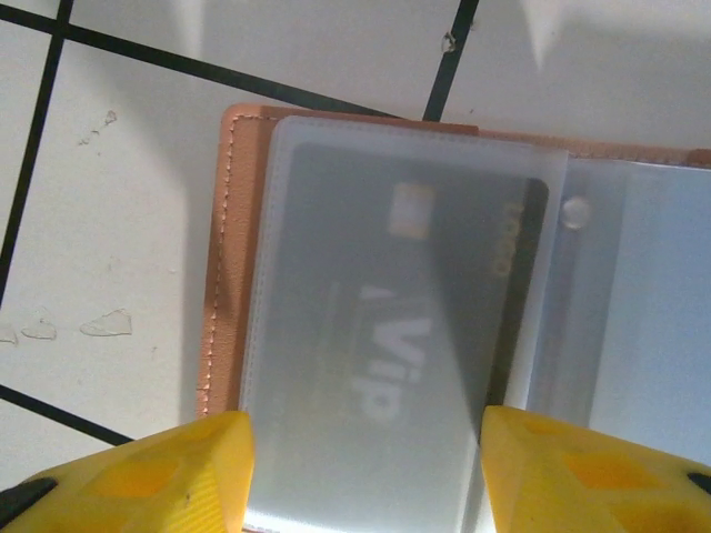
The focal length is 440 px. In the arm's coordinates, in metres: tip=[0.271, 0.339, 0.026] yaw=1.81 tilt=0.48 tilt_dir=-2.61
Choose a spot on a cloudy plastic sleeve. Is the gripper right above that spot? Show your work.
Cloudy plastic sleeve: at (268, 334)
Going straight down, the gripper lands at: (368, 422)
Offset right in the picture ≈ -0.024 m
Offset up in the picture ≈ 0.020 m
Picture right, in the arm's axes = (cos(yaw), sin(yaw)) = (cos(1.81), sin(1.81)) = (-0.237, 0.972)
Picture up, in the arm's axes = (-sin(yaw), cos(yaw)) = (-0.972, -0.237)
Move = offset right × picture right + offset up × picture up = -0.024 × (-0.237, 0.972) + 0.020 × (-0.972, -0.237) = (-0.014, -0.028) m
Target = tip + move = (0.271, 0.339) + (-0.014, -0.028) = (0.257, 0.311) m
Distance to move = √((-0.014)² + (-0.028)²) = 0.031 m
Lined up (within 0.02 m)? 0.031 ≥ 0.02, so no
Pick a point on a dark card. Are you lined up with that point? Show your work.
Dark card: at (422, 301)
Going straight down, the gripper lands at: (368, 422)
Offset right in the picture ≈ 0.013 m
Offset up in the picture ≈ 0.028 m
Picture right, in the arm's axes = (cos(yaw), sin(yaw)) = (cos(1.81), sin(1.81)) = (-0.237, 0.972)
Picture up, in the arm's axes = (-sin(yaw), cos(yaw)) = (-0.972, -0.237)
Move = offset right × picture right + offset up × picture up = 0.013 × (-0.237, 0.972) + 0.028 × (-0.972, -0.237) = (-0.030, 0.006) m
Target = tip + move = (0.271, 0.339) + (-0.030, 0.006) = (0.241, 0.345) m
Distance to move = √((-0.030)² + 0.006²) = 0.031 m
Lined up (within 0.02 m)? 0.031 ≥ 0.02, so no
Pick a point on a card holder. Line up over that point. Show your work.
Card holder: at (217, 279)
Going straight down, the gripper lands at: (368, 422)
Offset right in the picture ≈ -0.037 m
Offset up in the picture ≈ 0.034 m
Picture right, in the arm's axes = (cos(yaw), sin(yaw)) = (cos(1.81), sin(1.81)) = (-0.237, 0.972)
Picture up, in the arm's axes = (-sin(yaw), cos(yaw)) = (-0.972, -0.237)
Move = offset right × picture right + offset up × picture up = -0.037 × (-0.237, 0.972) + 0.034 × (-0.972, -0.237) = (-0.024, -0.044) m
Target = tip + move = (0.271, 0.339) + (-0.024, -0.044) = (0.247, 0.295) m
Distance to move = √((-0.024)² + (-0.044)²) = 0.050 m
Lined up before the move (within 0.02 m)? 0.050 ≥ 0.02, so no
